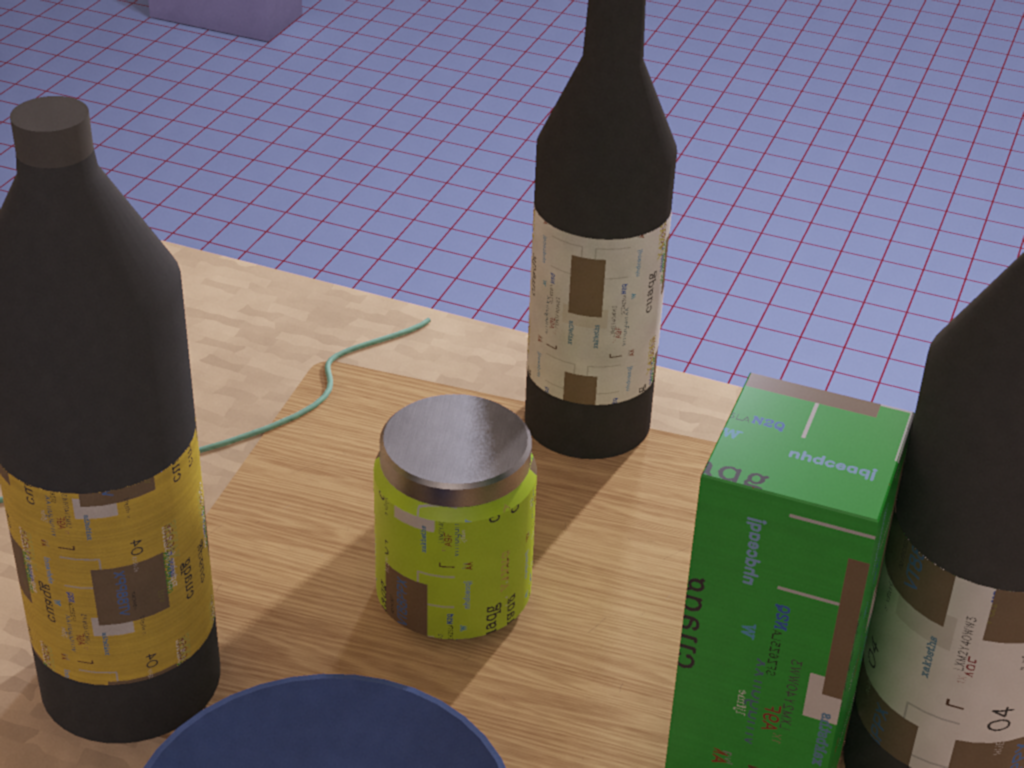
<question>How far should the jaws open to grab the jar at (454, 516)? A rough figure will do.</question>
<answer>~8 cm</answer>
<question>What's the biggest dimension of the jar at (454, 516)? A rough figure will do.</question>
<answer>~12 cm</answer>
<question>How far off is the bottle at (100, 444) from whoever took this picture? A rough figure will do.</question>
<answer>~71 cm</answer>
